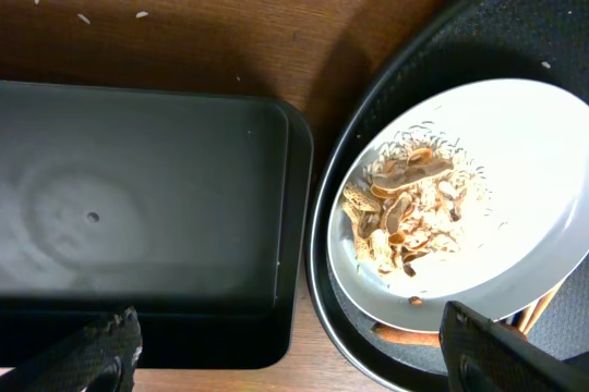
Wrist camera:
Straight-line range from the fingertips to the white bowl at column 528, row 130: 0.209 metres.
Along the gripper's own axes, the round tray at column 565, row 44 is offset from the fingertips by 0.161 metres right, 0.063 metres up and 0.154 metres forward.
